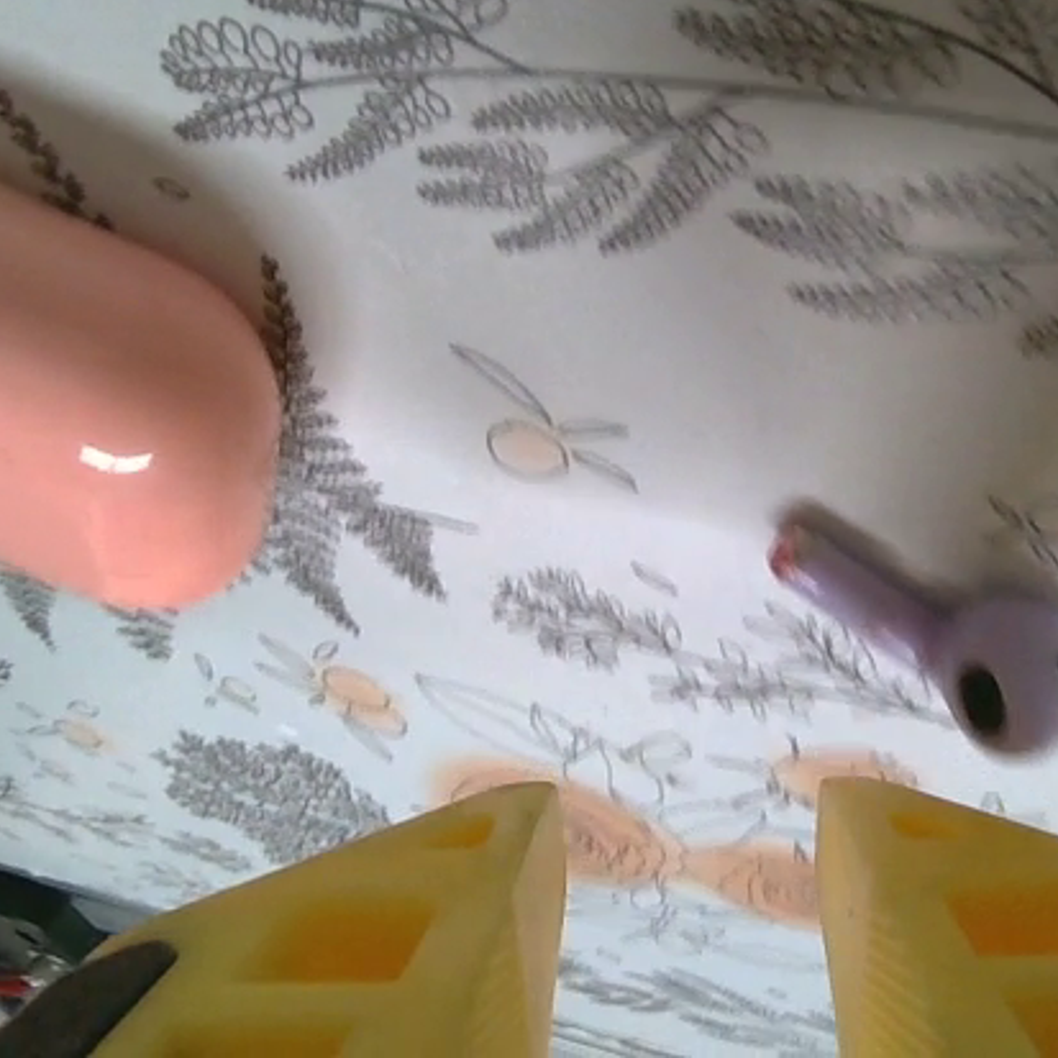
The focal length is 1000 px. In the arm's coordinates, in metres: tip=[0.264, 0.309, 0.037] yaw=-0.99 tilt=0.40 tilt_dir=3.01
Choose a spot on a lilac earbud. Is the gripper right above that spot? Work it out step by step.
Lilac earbud: at (941, 636)
Where the gripper would land: (749, 607)
Gap right in the picture: about 0.020 m
Gap up in the picture: about 0.005 m (as if seen from straight overhead; perspective puts the point's pixel below the landing spot)
Picture right, in the arm's axes = (cos(yaw), sin(yaw)) = (cos(-0.99), sin(-0.99)) = (0.549, -0.836)
Picture up, in the arm's axes = (-sin(yaw), cos(yaw)) = (0.836, 0.549)
Move = gap right * picture right + gap up * picture up = 0.020 * (0.549, -0.836) + 0.005 * (0.836, 0.549) = (0.015, -0.014) m
Target = tip + move = (0.264, 0.309) + (0.015, -0.014) = (0.279, 0.295) m
Length of the move = sqrt(0.015^2 + (-0.014)^2) = 0.021 m
Lined up (within 0.02 m)? 0.021 >= 0.02, so no
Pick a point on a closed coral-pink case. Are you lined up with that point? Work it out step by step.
Closed coral-pink case: at (32, 431)
Where the gripper would land: (749, 607)
Gap right in the picture: about -0.060 m
Gap up in the picture: about 0.033 m
Picture right, in the arm's axes = (cos(yaw), sin(yaw)) = (cos(-0.99), sin(-0.99)) = (0.549, -0.836)
Picture up, in the arm's axes = (-sin(yaw), cos(yaw)) = (0.836, 0.549)
Move = gap right * picture right + gap up * picture up = -0.060 * (0.549, -0.836) + 0.033 * (0.836, 0.549) = (-0.005, 0.068) m
Target = tip + move = (0.264, 0.309) + (-0.005, 0.068) = (0.259, 0.377) m
Length of the move = sqrt((-0.005)^2 + 0.068^2) = 0.068 m
Lined up (within 0.02 m)? 0.068 >= 0.02, so no
